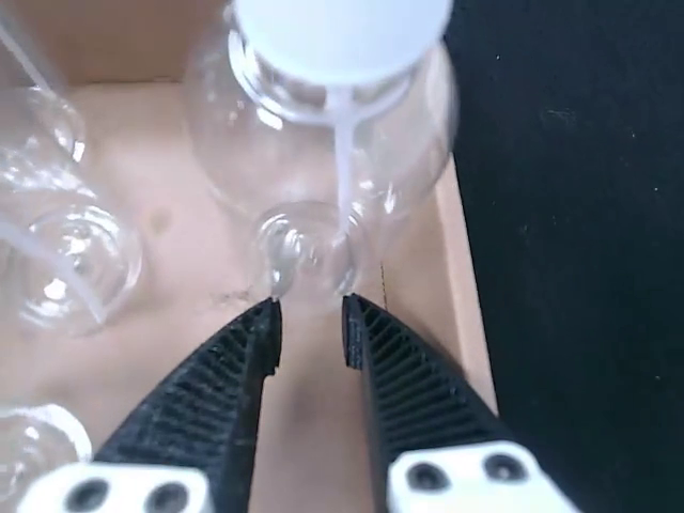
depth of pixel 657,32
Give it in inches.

7.2 in

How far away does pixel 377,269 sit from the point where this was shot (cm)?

14.7 cm

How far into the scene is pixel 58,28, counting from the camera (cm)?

13.8 cm

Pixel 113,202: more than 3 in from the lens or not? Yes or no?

Yes

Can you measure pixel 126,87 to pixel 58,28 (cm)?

2.7 cm

